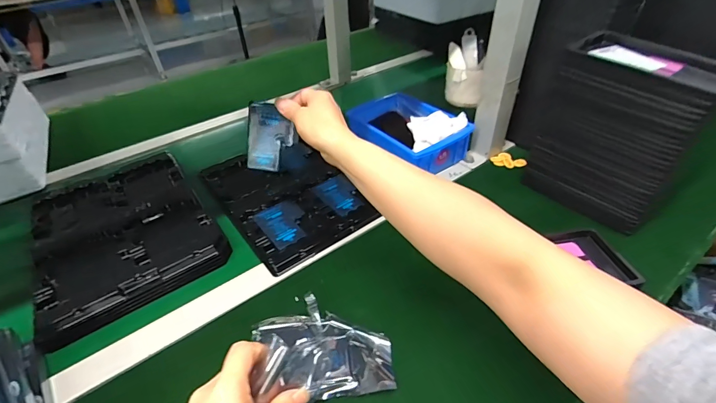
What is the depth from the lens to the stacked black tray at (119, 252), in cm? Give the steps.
Edges: (34, 342), (229, 242)
Physical size across the line of sight ≈ 31.5 cm
Size in the image = sqrt((229 - 34)^2 + (342 - 242)^2) = 219 px
Focal length ≈ 360 px
Depth = focal length * physical size / size in the image = 360 * 31.5 / 219 = 51.8 cm
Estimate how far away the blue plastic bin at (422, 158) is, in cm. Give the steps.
Edges: (349, 109), (463, 159)
Physical size across the line of sight ≈ 22.8 cm
Size in the image = sqrt((463 - 349)^2 + (159 - 109)^2) = 124 px
Depth = focal length * physical size / size in the image = 360 * 22.8 / 124 = 66.2 cm
